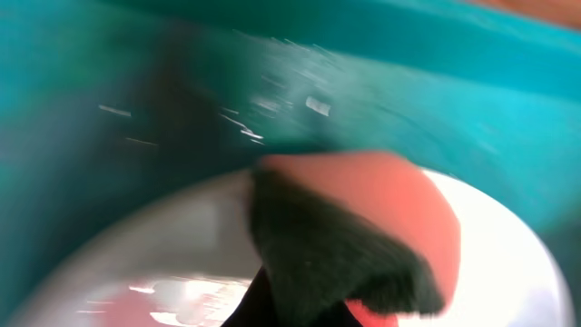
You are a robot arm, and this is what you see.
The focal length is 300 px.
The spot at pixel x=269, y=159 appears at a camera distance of 10.2 centimetres.
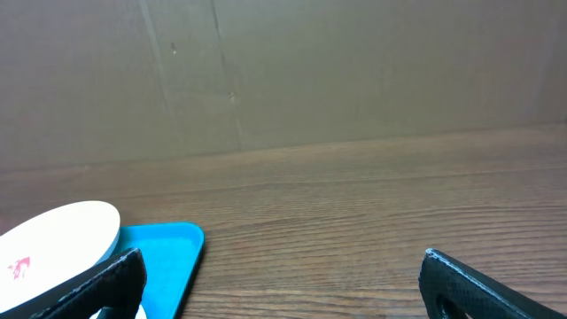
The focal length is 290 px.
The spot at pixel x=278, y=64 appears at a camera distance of 57.0 centimetres.
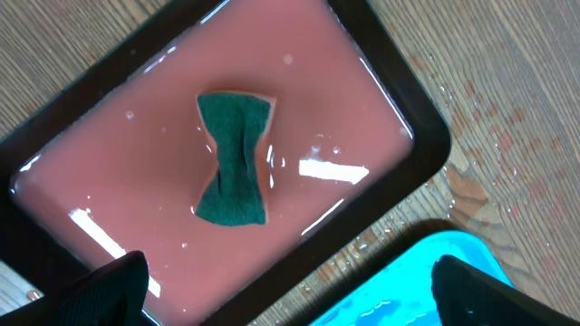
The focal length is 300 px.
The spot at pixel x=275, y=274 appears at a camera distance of 22.9 centimetres.
